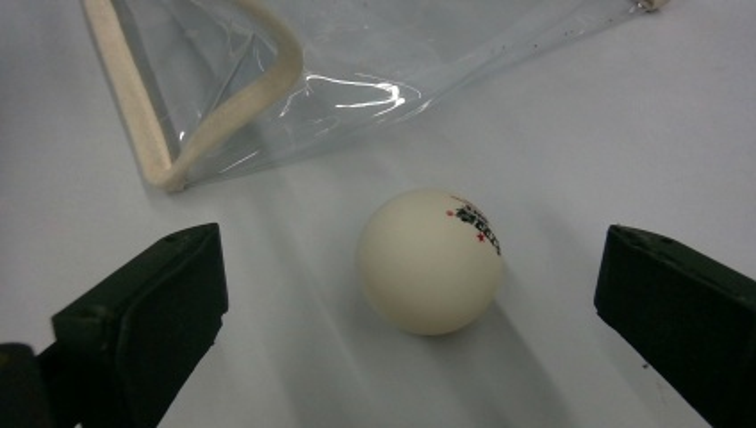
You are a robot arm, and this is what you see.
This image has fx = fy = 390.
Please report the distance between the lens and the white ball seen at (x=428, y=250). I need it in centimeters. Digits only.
9.2
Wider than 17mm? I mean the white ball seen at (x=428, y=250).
Yes.
